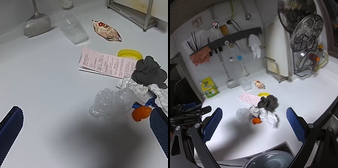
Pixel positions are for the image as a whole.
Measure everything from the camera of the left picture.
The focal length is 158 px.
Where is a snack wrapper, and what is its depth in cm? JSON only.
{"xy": [107, 31], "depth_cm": 50.7}
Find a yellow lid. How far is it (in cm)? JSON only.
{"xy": [129, 54], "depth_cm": 43.2}
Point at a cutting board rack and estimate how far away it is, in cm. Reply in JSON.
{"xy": [132, 2], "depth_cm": 53.7}
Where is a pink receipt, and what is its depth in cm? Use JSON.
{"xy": [105, 64], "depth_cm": 39.7}
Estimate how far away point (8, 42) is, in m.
0.501
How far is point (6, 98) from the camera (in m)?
0.348
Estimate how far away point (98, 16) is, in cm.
60.9
